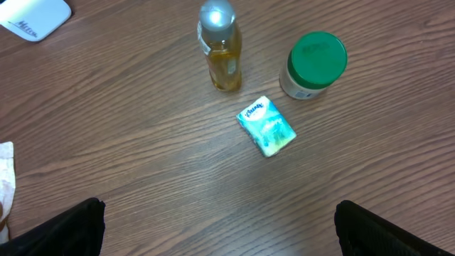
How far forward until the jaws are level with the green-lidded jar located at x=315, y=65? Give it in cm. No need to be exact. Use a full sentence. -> Moving straight along its axis, the tool tip reaches the level of the green-lidded jar located at x=315, y=65 after 20 cm.
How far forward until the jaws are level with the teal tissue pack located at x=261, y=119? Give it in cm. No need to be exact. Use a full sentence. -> Moving straight along its axis, the tool tip reaches the level of the teal tissue pack located at x=261, y=119 after 22 cm.
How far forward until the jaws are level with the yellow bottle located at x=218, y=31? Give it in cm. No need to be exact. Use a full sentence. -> Moving straight along its axis, the tool tip reaches the level of the yellow bottle located at x=218, y=31 after 15 cm.
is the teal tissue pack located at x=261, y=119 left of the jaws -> No.
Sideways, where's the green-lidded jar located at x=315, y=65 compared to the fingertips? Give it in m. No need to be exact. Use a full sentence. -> The arm's lateral step to align the jaws with the green-lidded jar located at x=315, y=65 is 0.10 m to the right.
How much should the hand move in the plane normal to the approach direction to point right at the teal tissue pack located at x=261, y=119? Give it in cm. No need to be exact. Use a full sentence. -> To center the teal tissue pack located at x=261, y=119 on the tool axis, the gripper moves 5 cm to the right and 5 cm down.
